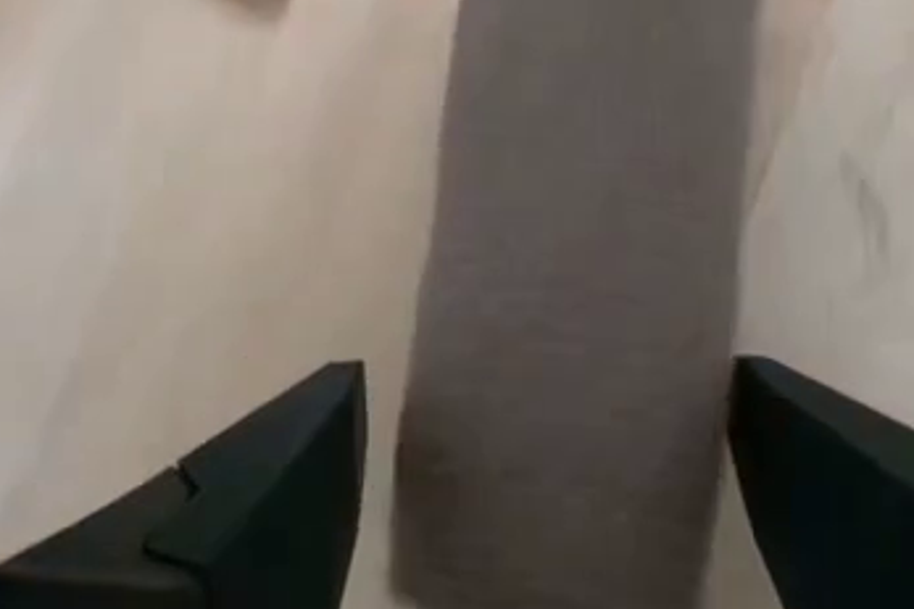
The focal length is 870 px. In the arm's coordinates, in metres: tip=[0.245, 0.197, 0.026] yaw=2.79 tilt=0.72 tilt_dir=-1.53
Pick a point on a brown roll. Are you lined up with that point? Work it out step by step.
Brown roll: pixel (578, 270)
Where the gripper would land, going straight down: (551, 402)
Gap right in the picture ≈ 0.004 m
Gap up in the picture ≈ 0.018 m
Picture right, in the arm's axes = (cos(yaw), sin(yaw)) = (cos(2.79), sin(2.79)) = (-0.939, 0.344)
Picture up, in the arm's axes = (-sin(yaw), cos(yaw)) = (-0.344, -0.939)
Move = gap right * picture right + gap up * picture up = 0.004 * (-0.939, 0.344) + 0.018 * (-0.344, -0.939) = (-0.010, -0.016) m
Target = tip + move = (0.245, 0.197) + (-0.010, -0.016) = (0.235, 0.181) m
Length of the move = sqrt((-0.010)^2 + (-0.016)^2) = 0.019 m
Lined up (within 0.02 m)? 0.019 < 0.02, so yes
